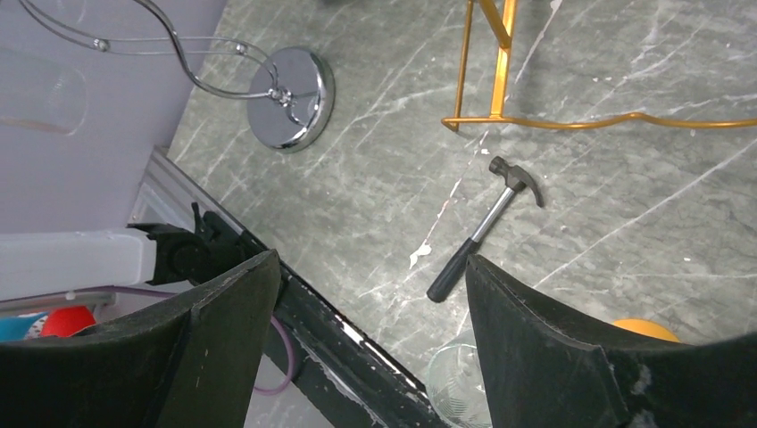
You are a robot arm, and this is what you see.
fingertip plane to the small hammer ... 18.7 centimeters.
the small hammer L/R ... Right.
